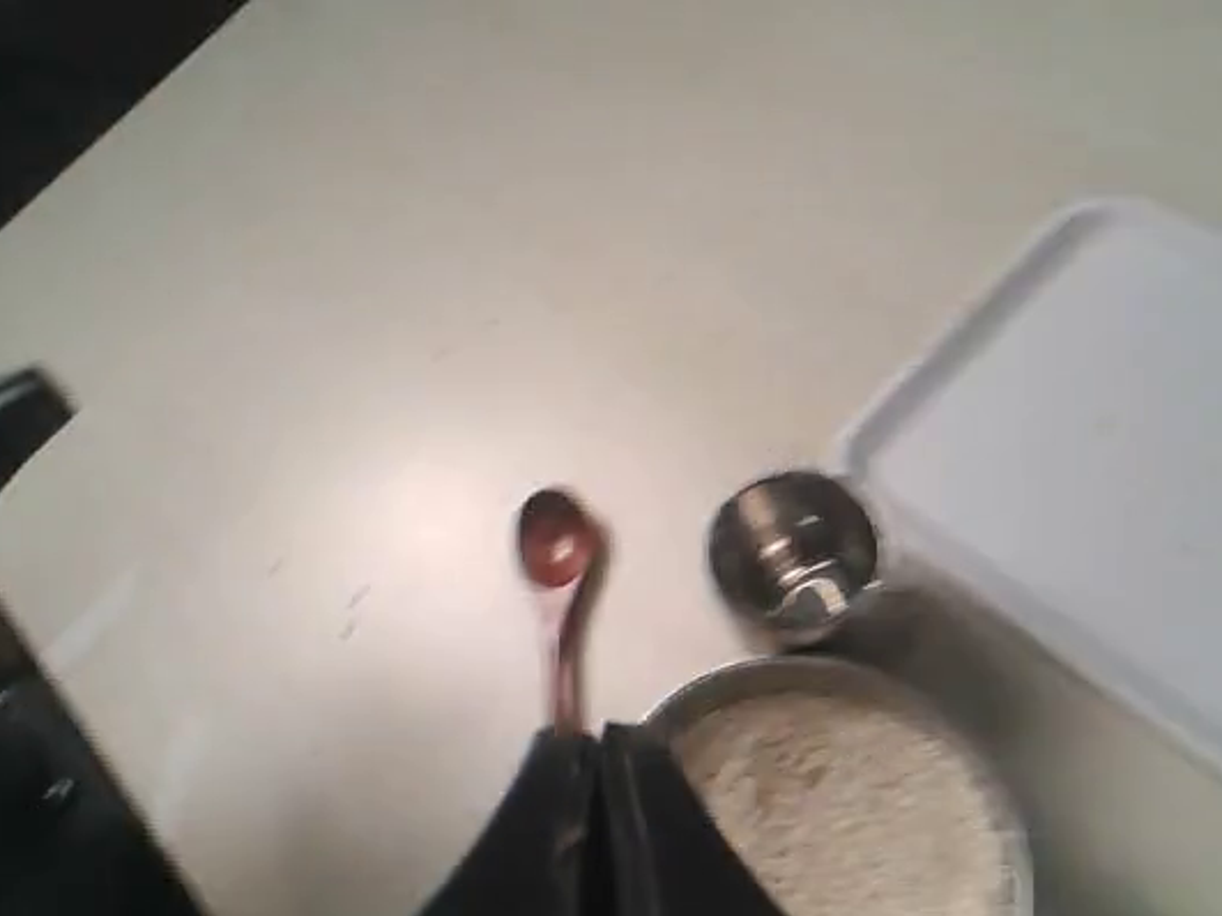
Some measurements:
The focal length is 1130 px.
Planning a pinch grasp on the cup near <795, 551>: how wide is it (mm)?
It measures about 60 mm.
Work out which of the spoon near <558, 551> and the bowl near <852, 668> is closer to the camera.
It looks like the bowl is nearer.
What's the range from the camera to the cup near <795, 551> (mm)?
Maybe 420 mm.
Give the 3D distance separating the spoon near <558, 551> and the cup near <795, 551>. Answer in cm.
Roughly 13.7 cm.
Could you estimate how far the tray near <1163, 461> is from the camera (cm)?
It's roughly 45.4 cm from the lens.
